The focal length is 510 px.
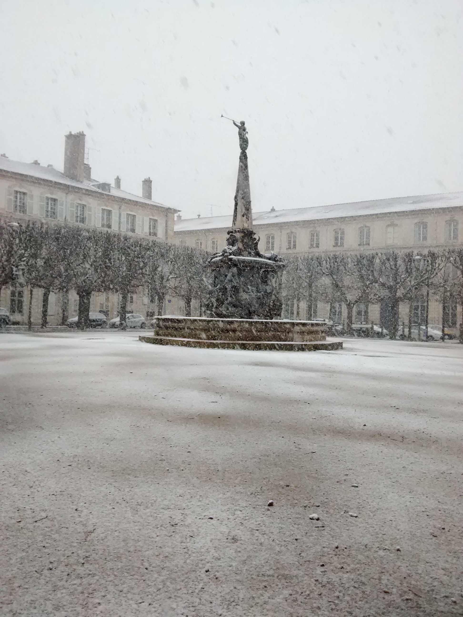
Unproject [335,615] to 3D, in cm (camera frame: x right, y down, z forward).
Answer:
(36, 107, 176)

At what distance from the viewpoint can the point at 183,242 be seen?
59281 millimetres

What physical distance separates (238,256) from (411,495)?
44.6 feet

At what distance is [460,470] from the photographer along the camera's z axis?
3.38 m

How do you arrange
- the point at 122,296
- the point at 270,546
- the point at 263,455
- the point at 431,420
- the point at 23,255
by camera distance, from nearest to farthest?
the point at 270,546 < the point at 263,455 < the point at 431,420 < the point at 23,255 < the point at 122,296

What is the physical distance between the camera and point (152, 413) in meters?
4.91

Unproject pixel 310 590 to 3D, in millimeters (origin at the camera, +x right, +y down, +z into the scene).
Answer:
(299, 1062, 1904)

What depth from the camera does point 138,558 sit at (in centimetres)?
209

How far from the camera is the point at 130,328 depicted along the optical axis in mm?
36906

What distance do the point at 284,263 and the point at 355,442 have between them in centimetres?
1328

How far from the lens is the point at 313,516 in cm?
255

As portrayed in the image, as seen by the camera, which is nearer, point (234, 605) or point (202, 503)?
point (234, 605)

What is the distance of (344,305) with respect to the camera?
47.0 meters

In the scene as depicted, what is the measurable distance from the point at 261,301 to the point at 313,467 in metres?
13.0

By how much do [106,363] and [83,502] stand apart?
21.5 ft

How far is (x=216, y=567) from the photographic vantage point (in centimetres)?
205

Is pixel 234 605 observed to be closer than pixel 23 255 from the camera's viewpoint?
Yes

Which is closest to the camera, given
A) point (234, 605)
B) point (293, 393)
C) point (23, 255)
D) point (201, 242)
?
point (234, 605)

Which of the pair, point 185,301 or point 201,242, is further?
point 201,242

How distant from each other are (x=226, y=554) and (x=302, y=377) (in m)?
5.77

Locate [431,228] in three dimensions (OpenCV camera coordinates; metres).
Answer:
(17.36, -6.96, 43.97)

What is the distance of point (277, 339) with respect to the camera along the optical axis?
48.2 ft

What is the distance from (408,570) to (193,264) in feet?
116
